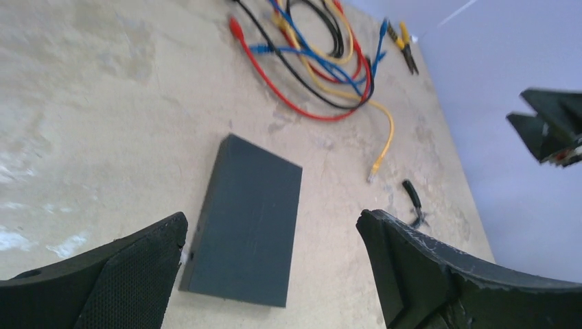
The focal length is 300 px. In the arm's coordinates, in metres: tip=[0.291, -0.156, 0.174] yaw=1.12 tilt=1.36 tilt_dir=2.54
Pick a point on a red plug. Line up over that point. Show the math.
Red plug: at (233, 23)
Where the gripper would land: (181, 260)
Error right in the image ≈ 0.009 m
Error up in the image ≈ 0.304 m
Image right, in the arm's axes = (cos(yaw), sin(yaw)) = (cos(1.12), sin(1.12)) = (0.436, 0.900)
Image up, in the arm's axes = (-sin(yaw), cos(yaw)) = (-0.900, 0.436)
Move = error right * image right + error up * image up = 0.009 * (0.436, 0.900) + 0.304 * (-0.900, 0.436) = (-0.270, 0.141) m
Target = tip + move = (0.291, -0.156) + (-0.270, 0.141) = (0.021, -0.015) m
Length of the move = sqrt((-0.270)^2 + 0.141^2) = 0.305 m
Already lined up (within 0.02 m)? 0.305 >= 0.02, so no
